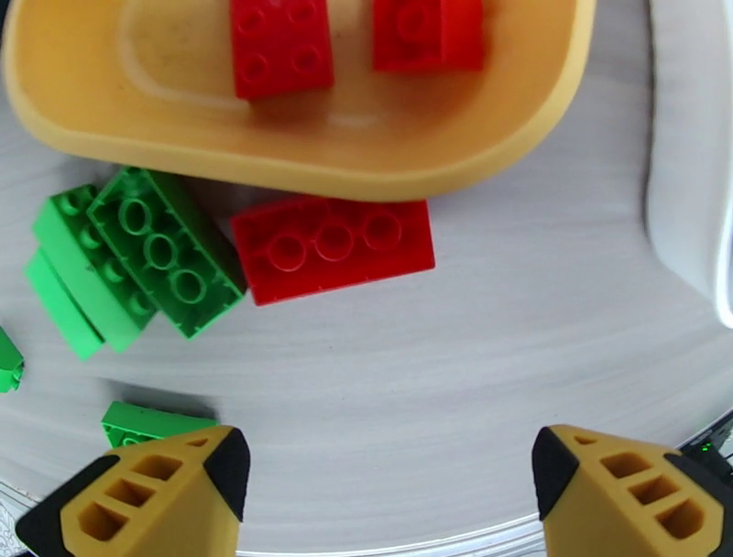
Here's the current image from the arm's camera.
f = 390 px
So, the yellow tray at pixel <125, 81> or the small red lego at pixel <301, 246>, which would you say is closer to the gripper's fingertips? -> the small red lego
Would a straight-line move of 17cm from the gripper's fingertips be too short to reach the longer green brick at pixel <103, 289>? -> no
Given the fingertips' 9cm straight-line range, does the small green brick at pixel <128, 424> lie in range? -> no
